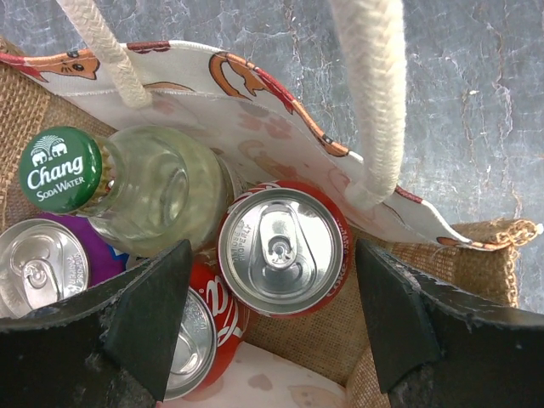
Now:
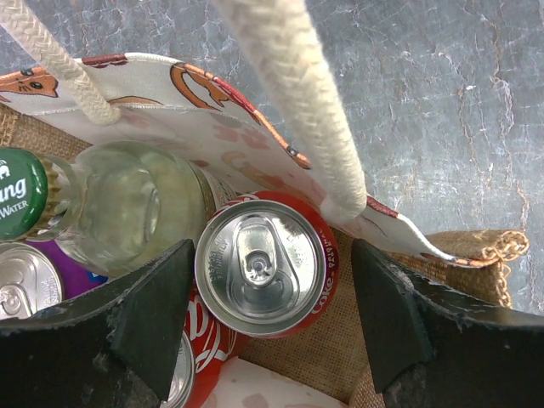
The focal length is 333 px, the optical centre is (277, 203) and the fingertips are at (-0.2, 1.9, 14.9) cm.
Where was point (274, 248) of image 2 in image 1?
[294, 234]
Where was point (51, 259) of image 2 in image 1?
[77, 237]
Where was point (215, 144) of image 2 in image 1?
[235, 132]
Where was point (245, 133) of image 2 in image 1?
[269, 122]
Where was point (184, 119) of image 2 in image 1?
[211, 106]
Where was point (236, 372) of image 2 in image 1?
[241, 354]
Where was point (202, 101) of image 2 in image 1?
[235, 90]
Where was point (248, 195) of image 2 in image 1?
[269, 184]
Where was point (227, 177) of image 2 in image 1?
[239, 166]
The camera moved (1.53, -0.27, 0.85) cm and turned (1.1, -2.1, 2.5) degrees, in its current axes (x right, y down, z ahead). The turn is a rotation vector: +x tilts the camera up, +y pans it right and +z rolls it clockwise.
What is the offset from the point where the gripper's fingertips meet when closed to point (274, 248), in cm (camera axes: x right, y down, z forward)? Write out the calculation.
Same point in image 1: (294, 234)
Lens distortion: small
With the camera's turn undone = (294, 234) rotated by (-1.1, 2.1, -2.5) degrees = (308, 240)
Parallax in x = 308 − 274 = 34 px
Pixels from centre = 308 − 277 = 31 px
Depth = (focal length × move right − pixels from centre × move ahead) ÷ parallax = (333 × 1.53 − 31 × 0.85) ÷ 34 = (509.49 − 26.35) ÷ 34 = 483.14 ÷ 34 = 14.2 cm
Right of the camera = (x − centre x) × depth ÷ focal length = (274 − 277) × 14.2 ÷ 333 = -0.1 cm
Down from the camera = (y − centre y) × depth ÷ focal length = (248 − 203) × 14.2 ÷ 333 = 1.9 cm
Offset = (right, down, depth) − fingertips = (-0.1, 1.9, 14.2) − (-0.2, 1.9, 14.9) = (0.1, 0.0, -0.7) cm
Between the fingers? yes
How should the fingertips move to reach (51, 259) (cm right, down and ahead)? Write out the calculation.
Same point in image 1: (77, 237)
Lens distortion: small
With the camera's turn undone = (77, 237) rotated by (-1.1, 2.1, -2.5) degrees = (95, 251)
Parallax in x = 95 − 51 = 44 px
Pixels from centre = 95 − 277 = -182 px
Depth = (focal length × move right − pixels from centre × move ahead) ÷ parallax = (333 × 1.53 − (-182) × 0.85) ÷ 44 = (509.49 − (-154.7)) ÷ 44 = 664.19 ÷ 44 = 15.1 cm
Right of the camera ≈ -10.4 cm
Down from the camera ≈ 2.6 cm
Offset = (right, down, depth) − fingertips = (-10.4, 2.6, 15.1) − (-0.2, 1.9, 14.9) = (-10.2, 0.7, 0.2) cm
Between the fingers? no
